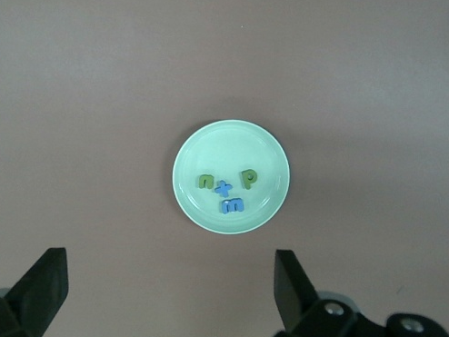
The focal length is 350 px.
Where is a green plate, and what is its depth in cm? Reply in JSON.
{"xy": [235, 153], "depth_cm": 61.7}
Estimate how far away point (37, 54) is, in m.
0.594
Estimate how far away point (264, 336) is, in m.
0.665
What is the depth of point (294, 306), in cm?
11.9
